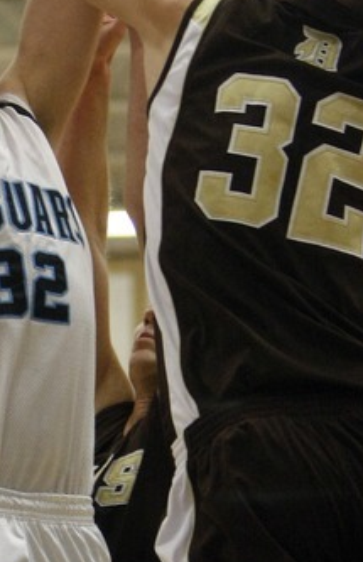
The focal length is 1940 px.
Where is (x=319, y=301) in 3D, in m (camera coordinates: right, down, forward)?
(0.24, 0.04, 3.39)

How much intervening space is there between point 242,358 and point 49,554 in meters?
0.71

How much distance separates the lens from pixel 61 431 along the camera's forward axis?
392cm

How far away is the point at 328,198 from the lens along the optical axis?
345 centimetres

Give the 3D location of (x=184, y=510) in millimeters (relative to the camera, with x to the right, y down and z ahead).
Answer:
(6, 409, 3445)

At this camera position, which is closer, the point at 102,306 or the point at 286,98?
the point at 286,98

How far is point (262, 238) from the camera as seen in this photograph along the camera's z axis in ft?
11.2

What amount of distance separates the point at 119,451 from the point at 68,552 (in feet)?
2.74

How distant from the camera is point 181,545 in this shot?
343 cm

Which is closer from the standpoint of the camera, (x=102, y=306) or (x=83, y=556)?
(x=83, y=556)

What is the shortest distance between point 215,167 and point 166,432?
99cm

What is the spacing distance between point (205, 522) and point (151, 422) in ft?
3.98

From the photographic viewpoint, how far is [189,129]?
138 inches

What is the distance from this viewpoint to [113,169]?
75.9 feet

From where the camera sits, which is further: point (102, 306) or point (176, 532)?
point (102, 306)

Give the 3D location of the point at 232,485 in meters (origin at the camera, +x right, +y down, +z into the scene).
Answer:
(0.09, 0.35, 3.30)

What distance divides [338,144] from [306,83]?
12cm

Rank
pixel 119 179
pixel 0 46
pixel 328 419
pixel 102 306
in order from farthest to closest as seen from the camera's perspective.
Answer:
1. pixel 119 179
2. pixel 0 46
3. pixel 102 306
4. pixel 328 419

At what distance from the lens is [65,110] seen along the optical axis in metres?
4.44

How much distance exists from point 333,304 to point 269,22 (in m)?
0.54

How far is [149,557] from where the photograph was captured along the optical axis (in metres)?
4.43

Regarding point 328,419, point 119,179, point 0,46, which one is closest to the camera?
point 328,419

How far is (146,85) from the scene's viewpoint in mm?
3847
